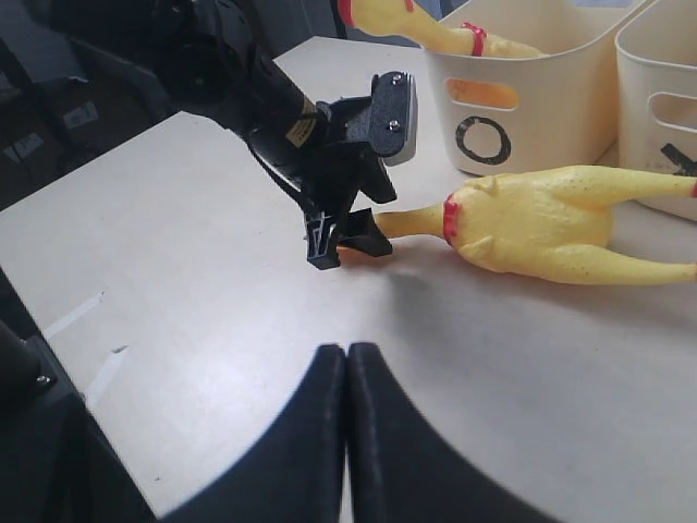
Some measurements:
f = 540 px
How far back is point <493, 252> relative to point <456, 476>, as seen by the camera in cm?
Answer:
Around 37.8cm, I think.
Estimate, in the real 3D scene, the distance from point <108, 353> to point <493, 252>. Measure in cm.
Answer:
Close to 37.8cm.
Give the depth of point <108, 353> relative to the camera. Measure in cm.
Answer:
The camera is 52.8cm from point <108, 353>.
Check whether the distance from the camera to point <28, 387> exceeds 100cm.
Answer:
No
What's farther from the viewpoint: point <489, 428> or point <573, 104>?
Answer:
Point <573, 104>, I'd say.
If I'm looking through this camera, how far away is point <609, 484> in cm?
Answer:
Roughly 31.8cm.
